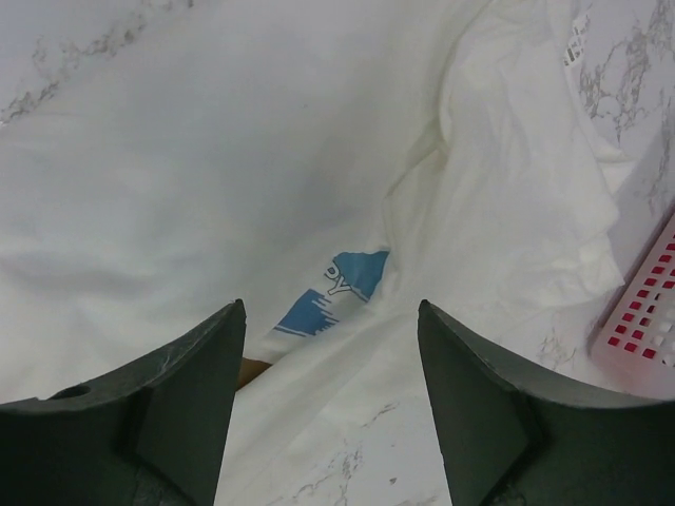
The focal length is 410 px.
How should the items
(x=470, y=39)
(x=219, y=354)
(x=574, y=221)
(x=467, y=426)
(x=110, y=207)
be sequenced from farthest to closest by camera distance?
(x=574, y=221) > (x=470, y=39) > (x=110, y=207) > (x=219, y=354) > (x=467, y=426)

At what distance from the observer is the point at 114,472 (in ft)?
0.206

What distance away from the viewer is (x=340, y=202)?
218mm

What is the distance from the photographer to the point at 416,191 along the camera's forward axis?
23.4 cm

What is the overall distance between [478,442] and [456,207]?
17.8 cm

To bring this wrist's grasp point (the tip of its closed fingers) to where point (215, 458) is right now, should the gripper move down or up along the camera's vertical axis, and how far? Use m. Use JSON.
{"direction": "down", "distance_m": 0.035}

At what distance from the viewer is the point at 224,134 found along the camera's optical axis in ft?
0.608

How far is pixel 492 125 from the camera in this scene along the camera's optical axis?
24.4 centimetres

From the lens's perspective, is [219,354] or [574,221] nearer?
[219,354]

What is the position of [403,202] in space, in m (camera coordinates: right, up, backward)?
(0.038, 0.029, -0.232)

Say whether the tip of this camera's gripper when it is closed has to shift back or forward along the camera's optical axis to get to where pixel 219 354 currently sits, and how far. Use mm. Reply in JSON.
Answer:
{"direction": "back", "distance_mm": 33}

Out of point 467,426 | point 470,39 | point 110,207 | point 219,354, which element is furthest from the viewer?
point 470,39

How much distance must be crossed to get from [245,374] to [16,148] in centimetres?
14.4

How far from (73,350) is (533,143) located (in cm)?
27.8

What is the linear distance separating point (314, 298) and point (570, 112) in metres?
0.205

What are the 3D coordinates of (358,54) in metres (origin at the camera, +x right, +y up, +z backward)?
(0.011, 0.099, -0.203)

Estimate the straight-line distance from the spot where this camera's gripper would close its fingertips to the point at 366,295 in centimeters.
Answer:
8.9

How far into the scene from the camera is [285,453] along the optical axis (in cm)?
23.8

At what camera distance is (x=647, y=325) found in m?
0.292

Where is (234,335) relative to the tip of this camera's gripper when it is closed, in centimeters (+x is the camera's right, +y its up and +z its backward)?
(-3.1, -0.6, 1.6)

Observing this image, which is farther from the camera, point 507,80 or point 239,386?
point 507,80

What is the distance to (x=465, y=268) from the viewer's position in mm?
260

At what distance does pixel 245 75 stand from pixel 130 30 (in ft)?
0.157

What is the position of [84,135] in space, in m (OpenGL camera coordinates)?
(-0.101, 0.048, -0.164)

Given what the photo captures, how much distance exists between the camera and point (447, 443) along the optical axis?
11.1 cm

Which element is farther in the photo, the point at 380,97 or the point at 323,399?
the point at 323,399
